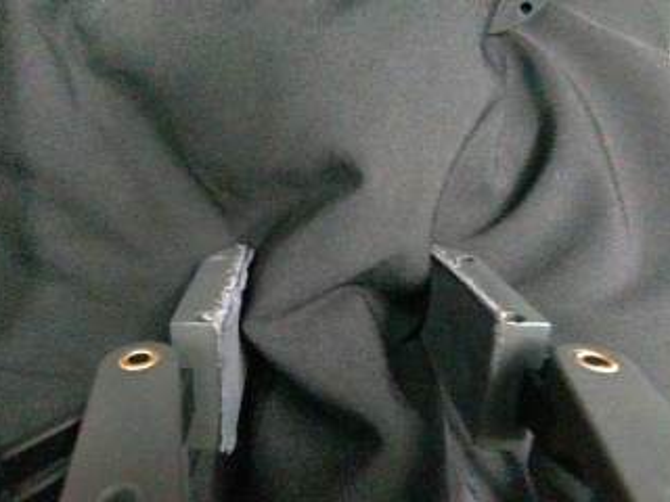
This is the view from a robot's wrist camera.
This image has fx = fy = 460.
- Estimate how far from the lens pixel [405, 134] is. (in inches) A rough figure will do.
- 4 in from the camera.
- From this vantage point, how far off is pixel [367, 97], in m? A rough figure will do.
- Its depth is about 0.10 m.
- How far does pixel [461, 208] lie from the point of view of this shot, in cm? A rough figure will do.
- The camera is 12 cm from pixel [461, 208].
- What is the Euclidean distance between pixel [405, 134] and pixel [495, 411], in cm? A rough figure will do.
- Just about 6 cm.
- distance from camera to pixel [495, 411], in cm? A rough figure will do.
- Pixel [495, 411] sits about 8 cm away.
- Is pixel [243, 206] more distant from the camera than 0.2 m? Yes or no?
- No
